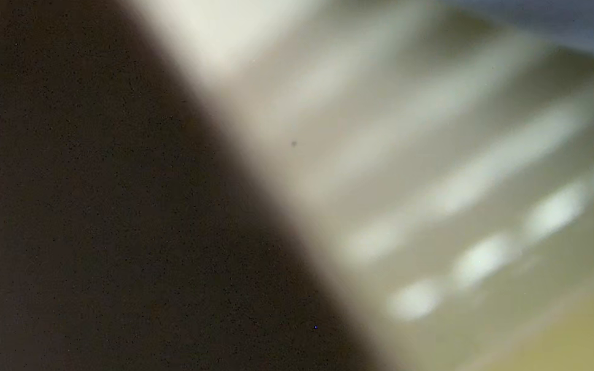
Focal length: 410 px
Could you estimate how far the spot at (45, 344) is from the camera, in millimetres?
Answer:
85 millimetres
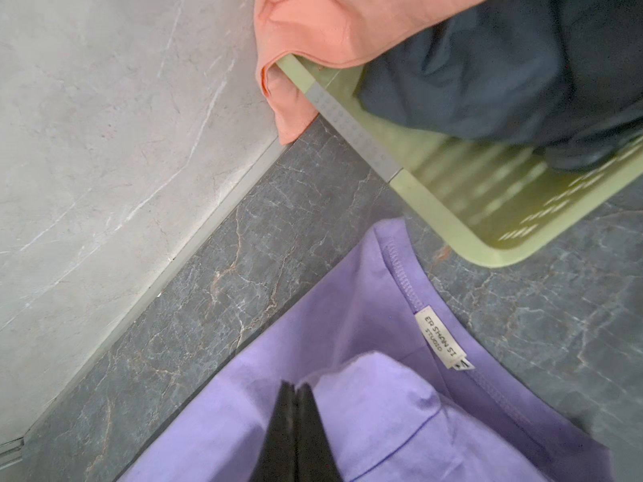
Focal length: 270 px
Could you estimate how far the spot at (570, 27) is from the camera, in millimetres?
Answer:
165 millimetres
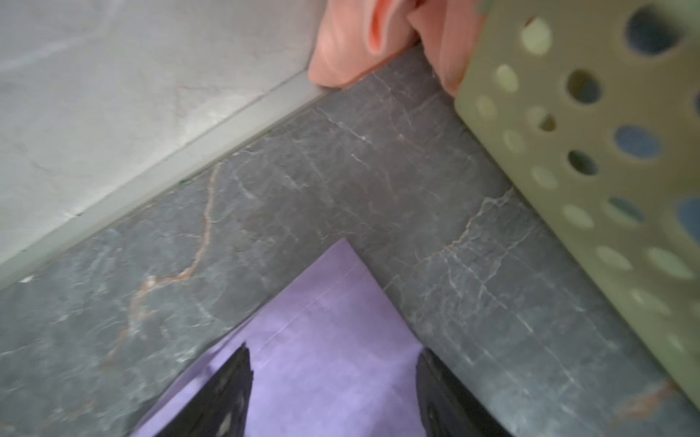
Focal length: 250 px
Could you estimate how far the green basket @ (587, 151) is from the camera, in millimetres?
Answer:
61 millimetres
